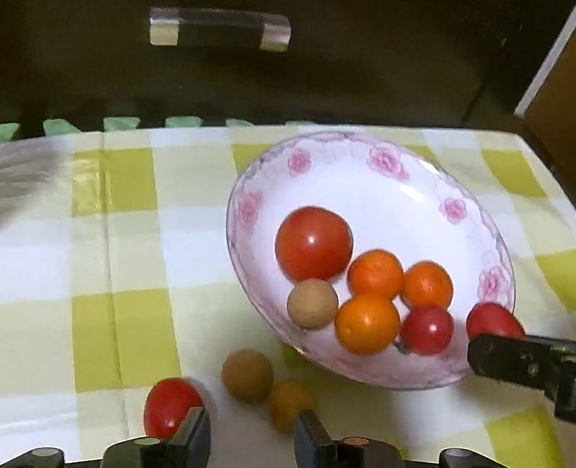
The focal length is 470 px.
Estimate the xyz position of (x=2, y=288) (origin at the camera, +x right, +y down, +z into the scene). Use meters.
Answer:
(-0.161, 0.026, 0.230)

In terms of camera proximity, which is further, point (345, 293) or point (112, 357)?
point (345, 293)

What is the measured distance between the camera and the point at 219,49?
31.1 cm

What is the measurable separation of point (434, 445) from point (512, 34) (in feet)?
1.041

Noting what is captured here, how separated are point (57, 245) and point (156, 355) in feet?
0.306

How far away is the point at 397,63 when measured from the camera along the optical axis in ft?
1.138

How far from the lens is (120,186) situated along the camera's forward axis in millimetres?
294

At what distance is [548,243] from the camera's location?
35.6cm

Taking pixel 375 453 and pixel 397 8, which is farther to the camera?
pixel 397 8

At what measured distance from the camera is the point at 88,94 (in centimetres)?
31.1

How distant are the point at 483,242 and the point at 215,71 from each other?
0.723 ft

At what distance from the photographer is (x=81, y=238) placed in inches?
10.37

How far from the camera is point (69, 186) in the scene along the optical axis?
0.933 feet

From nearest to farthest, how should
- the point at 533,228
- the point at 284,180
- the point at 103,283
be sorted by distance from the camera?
1. the point at 103,283
2. the point at 284,180
3. the point at 533,228

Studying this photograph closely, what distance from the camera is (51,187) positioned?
28.1cm

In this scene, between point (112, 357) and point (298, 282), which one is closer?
point (112, 357)

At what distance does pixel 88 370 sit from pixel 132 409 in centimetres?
3.1

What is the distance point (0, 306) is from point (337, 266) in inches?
7.43

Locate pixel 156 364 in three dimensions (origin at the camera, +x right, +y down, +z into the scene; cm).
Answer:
(-6.8, 6.6, 22.8)

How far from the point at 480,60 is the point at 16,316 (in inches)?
15.07

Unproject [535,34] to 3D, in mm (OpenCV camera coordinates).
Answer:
(207, -175, 332)

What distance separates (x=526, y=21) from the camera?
1.053ft

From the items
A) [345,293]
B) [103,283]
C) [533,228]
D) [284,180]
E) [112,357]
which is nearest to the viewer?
[112,357]
